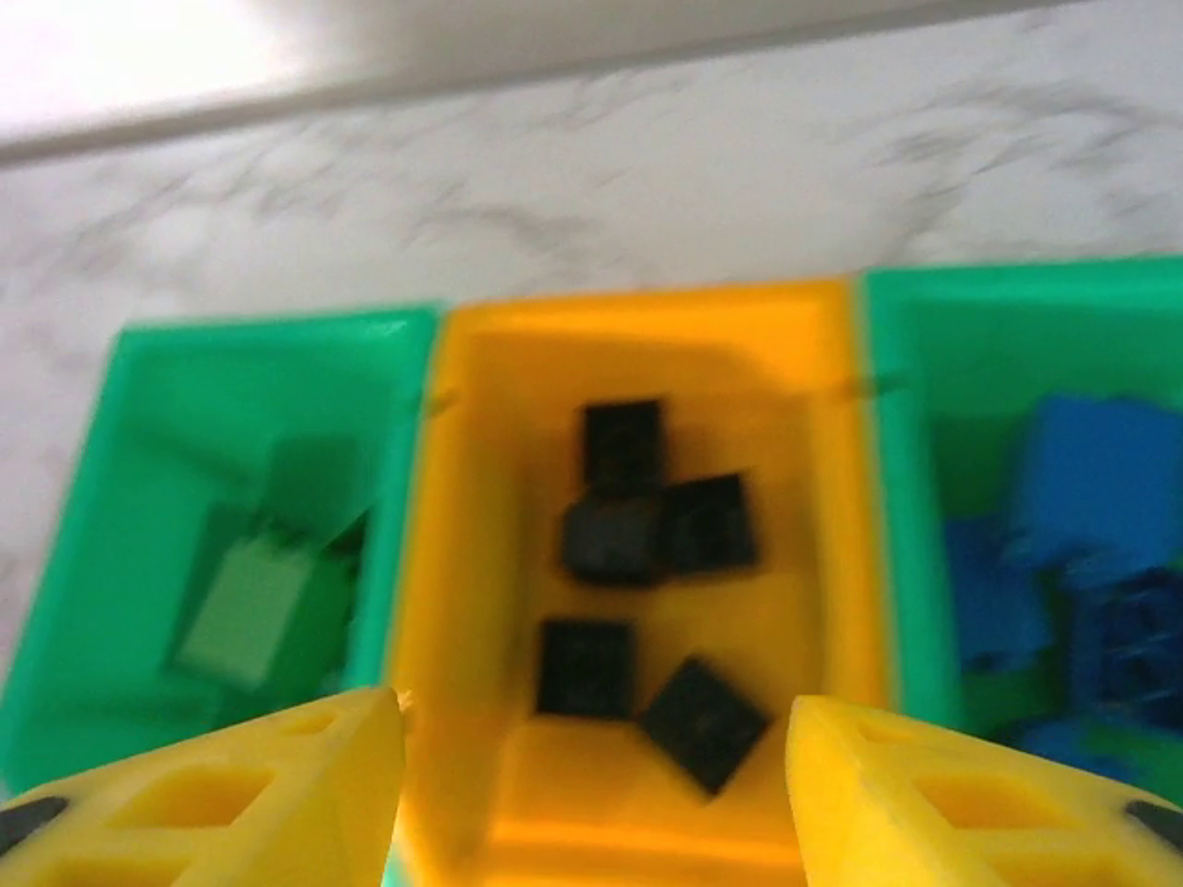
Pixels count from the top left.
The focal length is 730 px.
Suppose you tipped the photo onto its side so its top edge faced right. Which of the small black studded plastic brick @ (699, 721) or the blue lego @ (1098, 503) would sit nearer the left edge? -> The small black studded plastic brick.
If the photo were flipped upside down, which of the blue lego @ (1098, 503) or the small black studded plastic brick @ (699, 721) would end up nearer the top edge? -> The small black studded plastic brick.
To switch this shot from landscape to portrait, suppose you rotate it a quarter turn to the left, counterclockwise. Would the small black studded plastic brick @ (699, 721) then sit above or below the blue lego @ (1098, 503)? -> Below.
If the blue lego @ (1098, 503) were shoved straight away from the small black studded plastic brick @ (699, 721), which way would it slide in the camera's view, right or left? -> Right.
